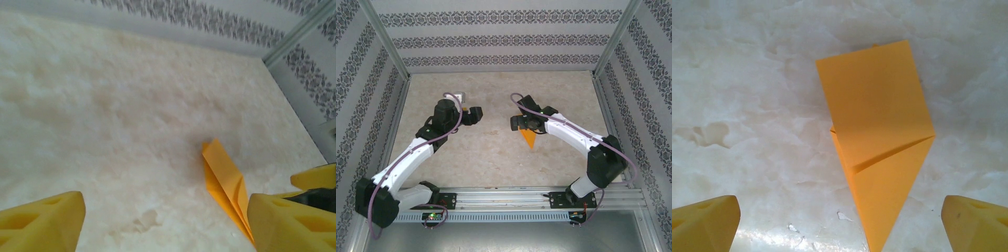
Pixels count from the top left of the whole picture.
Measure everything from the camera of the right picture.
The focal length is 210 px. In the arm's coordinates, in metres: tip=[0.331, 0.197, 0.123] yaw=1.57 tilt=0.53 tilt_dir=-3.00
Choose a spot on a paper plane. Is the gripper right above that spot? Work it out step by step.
Paper plane: pixel (882, 132)
Where the gripper would land: (848, 175)
Offset right in the picture ≈ 0.030 m
Offset up in the picture ≈ 0.039 m
Picture right, in the arm's axes = (cos(yaw), sin(yaw)) = (cos(1.57), sin(1.57)) = (0.001, 1.000)
Picture up, in the arm's axes = (-sin(yaw), cos(yaw)) = (-1.000, 0.001)
Move = offset right × picture right + offset up × picture up = 0.030 × (0.001, 1.000) + 0.039 × (-1.000, 0.001) = (-0.039, 0.030) m
Goal = tip + move = (0.331, 0.197) + (-0.039, 0.030) = (0.292, 0.227) m
Length of the move = √((-0.039)² + 0.030²) = 0.049 m
Lined up (within 0.02 m)? 0.049 ≥ 0.02, so no
